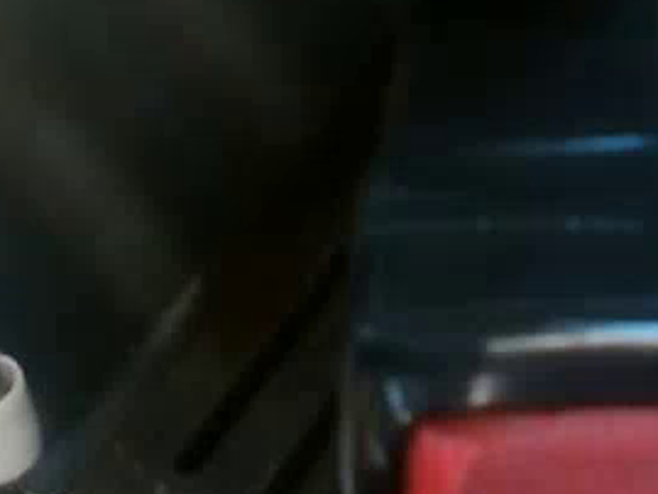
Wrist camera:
depth from camera for the handle at column 563, row 133
A) 9 centimeters B) 4 centimeters
=> A
Compute the depth of the spot at pixel column 321, row 294 in camera coordinates.
A) 26 centimeters B) 48 centimeters
=> A
Need to know how much deeper the spot at pixel column 311, row 460 is than the spot at pixel column 602, row 267.
A) 16 centimeters B) 11 centimeters
=> A
